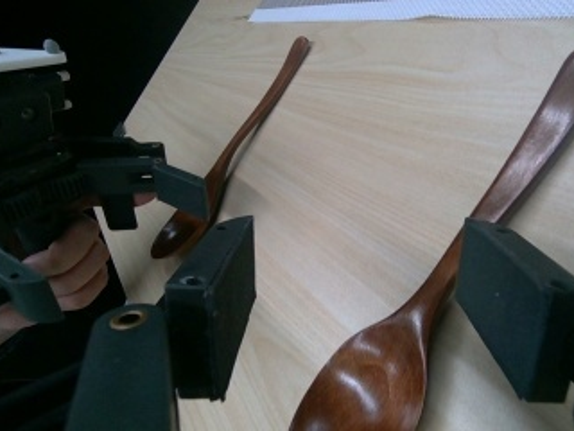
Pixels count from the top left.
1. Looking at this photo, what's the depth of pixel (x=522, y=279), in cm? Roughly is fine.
About 7 cm.
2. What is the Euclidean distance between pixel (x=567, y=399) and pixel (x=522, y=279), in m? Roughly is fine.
0.04 m or so.
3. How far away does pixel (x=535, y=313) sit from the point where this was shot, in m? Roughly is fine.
Depth: 0.07 m.
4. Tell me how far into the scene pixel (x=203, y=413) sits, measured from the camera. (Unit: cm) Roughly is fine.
That's 20 cm.
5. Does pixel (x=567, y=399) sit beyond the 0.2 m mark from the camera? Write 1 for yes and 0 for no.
0
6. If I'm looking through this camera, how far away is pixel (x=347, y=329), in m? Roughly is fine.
Maybe 0.16 m.
